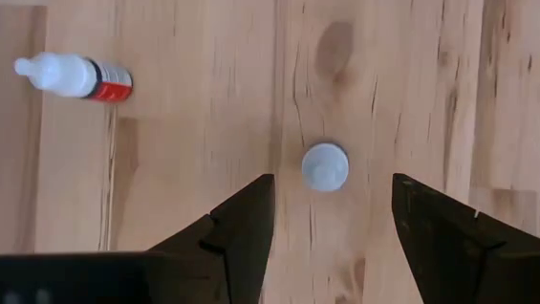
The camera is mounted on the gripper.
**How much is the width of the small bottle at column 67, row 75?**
1.8 cm

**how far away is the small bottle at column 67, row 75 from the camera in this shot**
I'd estimate 12.5 cm.

